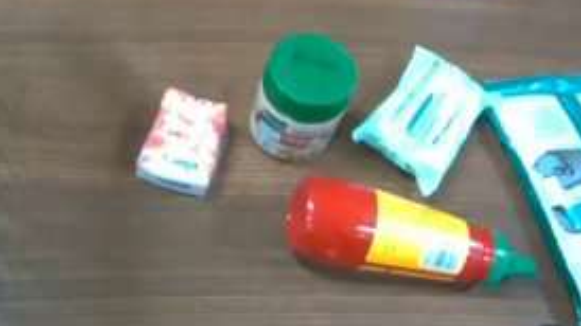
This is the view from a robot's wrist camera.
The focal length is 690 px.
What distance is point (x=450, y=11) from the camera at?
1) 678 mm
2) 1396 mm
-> 1)
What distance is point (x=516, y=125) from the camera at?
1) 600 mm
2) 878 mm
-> 1)
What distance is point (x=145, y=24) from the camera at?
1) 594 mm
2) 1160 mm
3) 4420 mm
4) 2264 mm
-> 1)
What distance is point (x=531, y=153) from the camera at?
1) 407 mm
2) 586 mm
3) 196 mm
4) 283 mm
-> 2)
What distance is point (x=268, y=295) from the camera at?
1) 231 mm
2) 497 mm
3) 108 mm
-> 2)
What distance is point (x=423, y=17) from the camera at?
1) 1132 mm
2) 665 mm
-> 2)
